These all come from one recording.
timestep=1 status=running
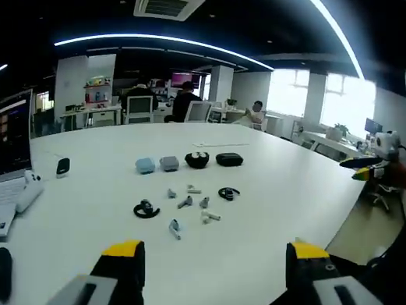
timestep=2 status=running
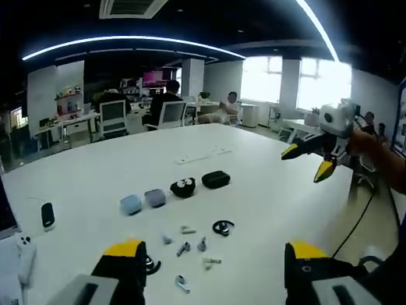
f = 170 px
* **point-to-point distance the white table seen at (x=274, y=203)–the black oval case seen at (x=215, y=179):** 18.9 cm
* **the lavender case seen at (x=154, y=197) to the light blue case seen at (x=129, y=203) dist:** 6.6 cm
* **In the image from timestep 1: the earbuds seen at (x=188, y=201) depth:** 30.3 cm
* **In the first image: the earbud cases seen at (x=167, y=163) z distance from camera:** 43.5 cm
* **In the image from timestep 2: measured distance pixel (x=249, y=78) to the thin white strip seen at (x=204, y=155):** 543.3 cm
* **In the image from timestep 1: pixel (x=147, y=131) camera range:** 88.8 cm
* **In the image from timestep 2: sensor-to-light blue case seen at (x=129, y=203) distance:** 36.4 cm
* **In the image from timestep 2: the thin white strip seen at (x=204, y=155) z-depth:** 72.3 cm
